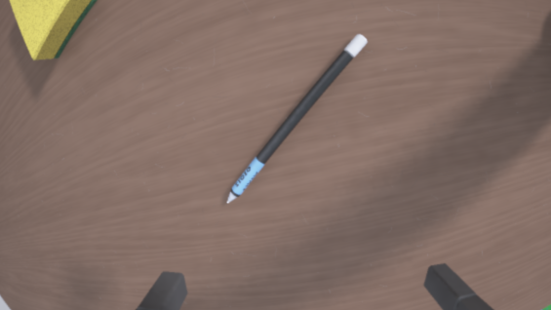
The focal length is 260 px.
**Would the hand remain short of the point at (x=517, y=36) following a 10 cm forward move along its axis?
Options: No | Yes**
No

**Would the hand remain short of the sponge following a 5 cm forward move along its axis?
Options: No | Yes**
Yes

**Would the hand remain short of the pen located at (x=297, y=114) following a 5.7 cm forward move along its axis?
Options: Yes | No**
Yes

**Would the hand remain short of the point at (x=503, y=13) following a 5 cm forward move along its axis?
Options: No | Yes**
Yes

**Would the hand remain short of the point at (x=265, y=249) following a 5 cm forward move along its axis?
Options: Yes | No**
Yes

**gripper axis vs the pen located at (x=297, y=114): inside 3 cm?
Options: Yes | No**
No

**how to center the jaws on the sponge? left or right, up or down, how much
Options: left by 18 cm and down by 15 cm | right by 18 cm and down by 15 cm | right by 18 cm and up by 15 cm | left by 18 cm and up by 15 cm**
left by 18 cm and up by 15 cm

**Is the arm lined up on the point at (x=265, y=249), give or take 2.3 cm?
Options: No | Yes**
No

